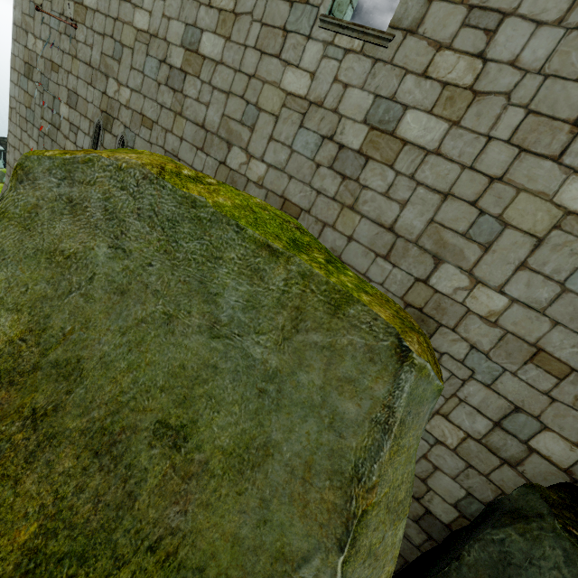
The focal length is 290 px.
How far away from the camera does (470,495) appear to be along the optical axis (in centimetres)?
398

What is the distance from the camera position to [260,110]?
4680mm

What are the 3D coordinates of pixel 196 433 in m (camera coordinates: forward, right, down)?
(1.69, -0.54, 0.84)

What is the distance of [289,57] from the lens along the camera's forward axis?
4.30m

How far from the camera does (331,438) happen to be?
1.47 m

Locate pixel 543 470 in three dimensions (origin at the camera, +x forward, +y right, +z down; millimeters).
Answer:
(3527, 3103, 2221)

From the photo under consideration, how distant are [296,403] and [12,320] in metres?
1.98

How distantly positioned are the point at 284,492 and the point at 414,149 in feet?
12.9

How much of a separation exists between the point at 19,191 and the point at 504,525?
4.70 meters

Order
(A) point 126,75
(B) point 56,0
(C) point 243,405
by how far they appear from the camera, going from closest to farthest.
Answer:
(C) point 243,405 < (A) point 126,75 < (B) point 56,0

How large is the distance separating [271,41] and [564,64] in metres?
3.70

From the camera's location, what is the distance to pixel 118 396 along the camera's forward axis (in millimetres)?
1821

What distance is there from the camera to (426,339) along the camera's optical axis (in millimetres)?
1597

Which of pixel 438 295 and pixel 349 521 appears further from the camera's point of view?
pixel 438 295

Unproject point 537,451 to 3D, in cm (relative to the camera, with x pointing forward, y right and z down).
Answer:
(353, 304, 198)

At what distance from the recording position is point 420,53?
11.5ft

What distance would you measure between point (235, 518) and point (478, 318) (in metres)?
3.48

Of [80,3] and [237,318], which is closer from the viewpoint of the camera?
[237,318]

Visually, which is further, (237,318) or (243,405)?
(237,318)

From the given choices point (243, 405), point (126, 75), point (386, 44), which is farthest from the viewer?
point (126, 75)

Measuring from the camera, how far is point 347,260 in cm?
434

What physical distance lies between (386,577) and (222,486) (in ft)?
3.89

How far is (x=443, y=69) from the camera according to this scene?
340cm
